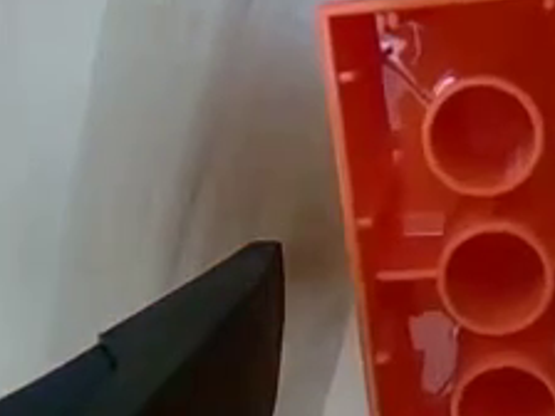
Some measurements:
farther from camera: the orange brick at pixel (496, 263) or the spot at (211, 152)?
The spot at (211, 152).
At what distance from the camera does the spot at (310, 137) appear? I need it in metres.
Approximately 0.105 m.
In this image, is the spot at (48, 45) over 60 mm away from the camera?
Yes.
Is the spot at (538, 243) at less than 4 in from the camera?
Yes.
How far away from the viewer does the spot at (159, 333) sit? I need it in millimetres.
Approximately 81 mm.
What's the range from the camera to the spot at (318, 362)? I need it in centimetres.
Approximately 11.4 cm.
